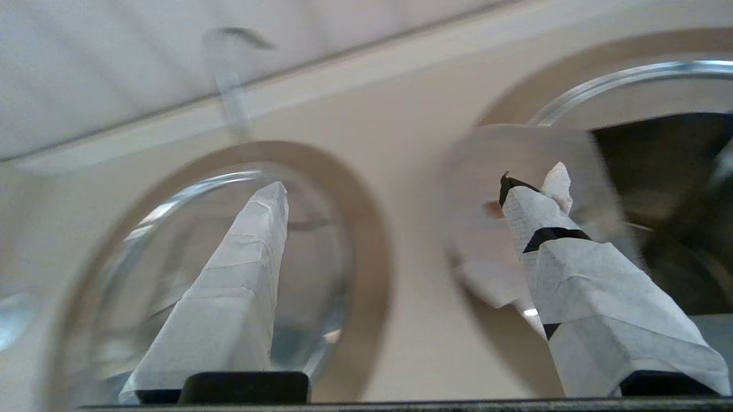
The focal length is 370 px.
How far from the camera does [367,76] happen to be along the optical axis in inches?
13.95

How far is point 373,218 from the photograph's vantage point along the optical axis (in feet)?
0.94

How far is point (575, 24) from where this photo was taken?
31.3cm

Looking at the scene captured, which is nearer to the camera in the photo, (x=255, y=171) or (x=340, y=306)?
(x=340, y=306)

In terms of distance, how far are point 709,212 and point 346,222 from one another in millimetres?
234

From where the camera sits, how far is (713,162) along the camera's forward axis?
23.1 cm

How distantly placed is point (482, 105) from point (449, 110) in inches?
1.07

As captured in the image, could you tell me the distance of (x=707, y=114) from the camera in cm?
24.4

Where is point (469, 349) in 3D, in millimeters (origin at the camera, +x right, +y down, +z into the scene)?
(62, 87, 226)

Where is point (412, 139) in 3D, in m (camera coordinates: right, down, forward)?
(0.036, -0.057, 0.314)

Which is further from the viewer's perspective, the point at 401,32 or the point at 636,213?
the point at 401,32

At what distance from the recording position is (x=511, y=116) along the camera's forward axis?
11.43 inches

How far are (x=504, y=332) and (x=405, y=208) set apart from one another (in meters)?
0.11

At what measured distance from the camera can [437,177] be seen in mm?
289

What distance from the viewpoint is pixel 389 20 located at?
332 millimetres

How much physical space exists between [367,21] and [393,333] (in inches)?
10.58
